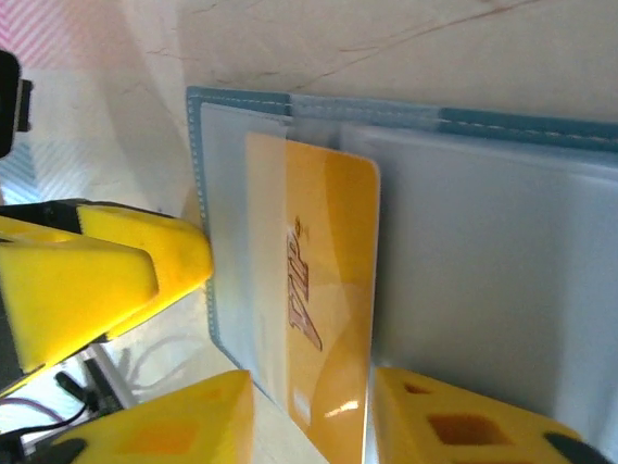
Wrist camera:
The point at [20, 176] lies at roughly 53.8 centimetres from the camera.
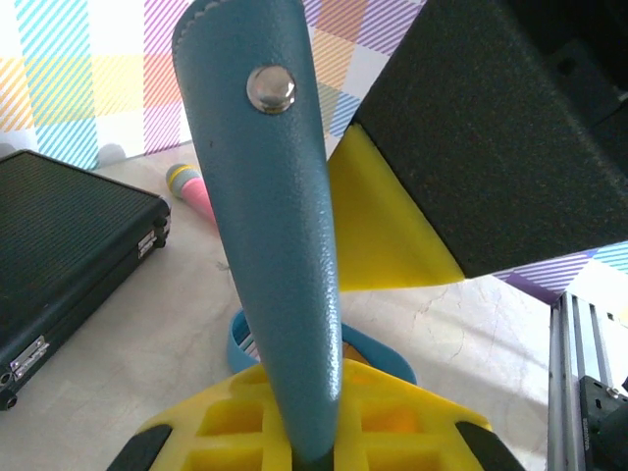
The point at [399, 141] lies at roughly 6.3 centimetres from the camera.
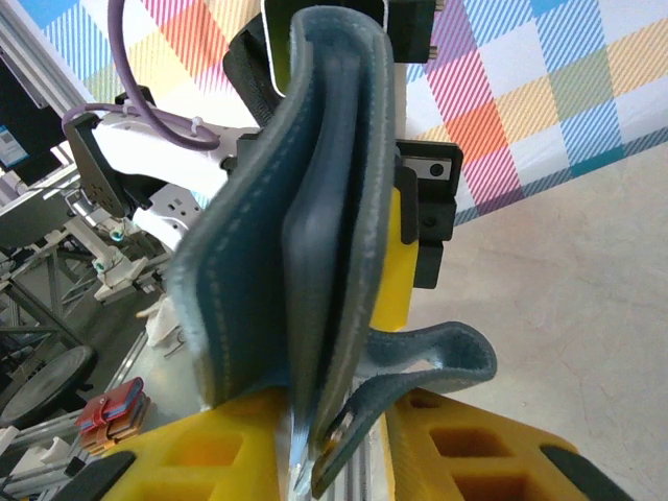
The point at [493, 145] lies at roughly 72.1 centimetres from the camera.
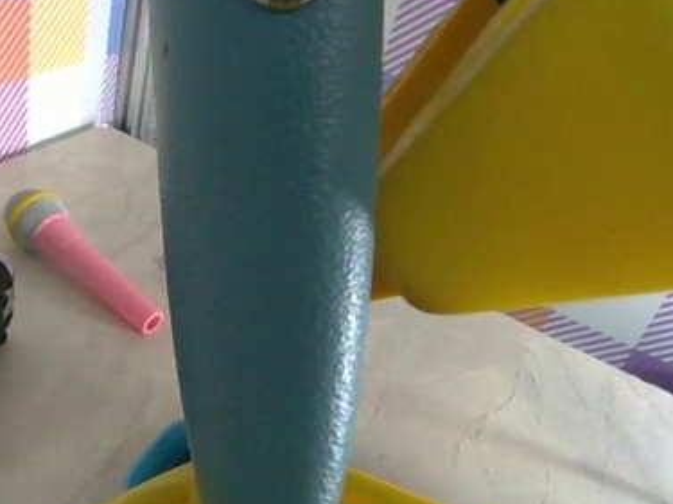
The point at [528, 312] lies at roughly 79.0 centimetres from the camera.
